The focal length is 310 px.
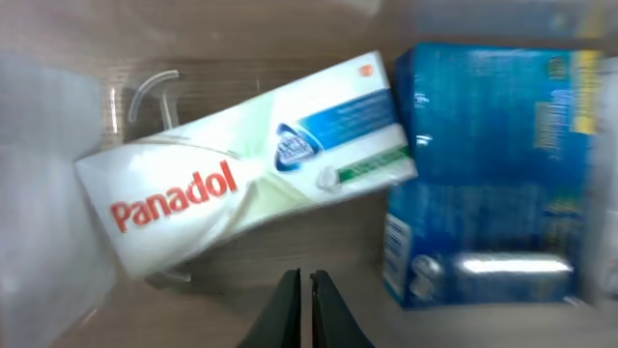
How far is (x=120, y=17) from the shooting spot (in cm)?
14.1

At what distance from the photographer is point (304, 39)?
152 mm

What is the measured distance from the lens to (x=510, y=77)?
127mm

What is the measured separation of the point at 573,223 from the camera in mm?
135

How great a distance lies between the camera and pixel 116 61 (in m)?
0.14

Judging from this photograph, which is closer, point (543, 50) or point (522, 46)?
point (543, 50)

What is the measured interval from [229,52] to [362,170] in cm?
8.5

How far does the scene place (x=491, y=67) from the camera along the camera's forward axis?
12.6 centimetres

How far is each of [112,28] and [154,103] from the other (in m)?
0.04

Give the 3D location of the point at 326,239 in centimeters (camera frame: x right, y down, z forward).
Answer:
(0.9, 3.4, 16.5)

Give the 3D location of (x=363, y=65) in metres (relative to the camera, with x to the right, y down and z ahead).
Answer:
(0.021, -0.042, 0.121)

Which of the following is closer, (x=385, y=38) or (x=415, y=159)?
(x=415, y=159)

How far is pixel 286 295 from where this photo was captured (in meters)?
0.07

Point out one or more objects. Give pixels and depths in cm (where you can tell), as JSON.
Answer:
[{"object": "blue box", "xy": [492, 174], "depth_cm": 12.9}, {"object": "white Panadol box", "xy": [241, 184]}]

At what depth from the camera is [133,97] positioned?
146mm

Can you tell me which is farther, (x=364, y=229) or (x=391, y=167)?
(x=364, y=229)

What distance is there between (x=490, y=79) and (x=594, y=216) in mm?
77
